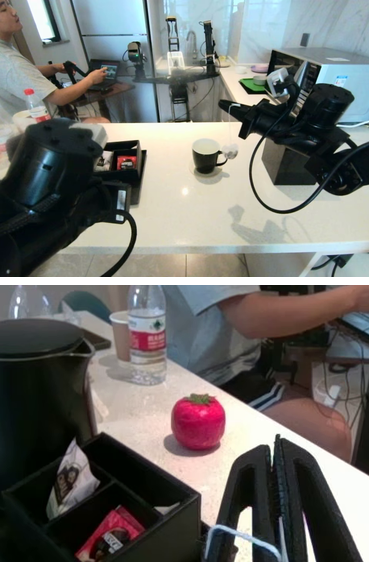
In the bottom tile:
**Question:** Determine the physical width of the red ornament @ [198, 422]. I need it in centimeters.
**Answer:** 7.4 centimeters

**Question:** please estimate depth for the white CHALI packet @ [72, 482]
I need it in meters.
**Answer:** 0.503 meters

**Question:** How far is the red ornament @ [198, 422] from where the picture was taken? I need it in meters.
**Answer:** 0.694 meters

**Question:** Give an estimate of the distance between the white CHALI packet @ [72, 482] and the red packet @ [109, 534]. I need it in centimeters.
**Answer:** 6.7 centimeters

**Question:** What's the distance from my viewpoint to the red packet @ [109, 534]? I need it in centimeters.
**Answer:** 47.9 centimeters

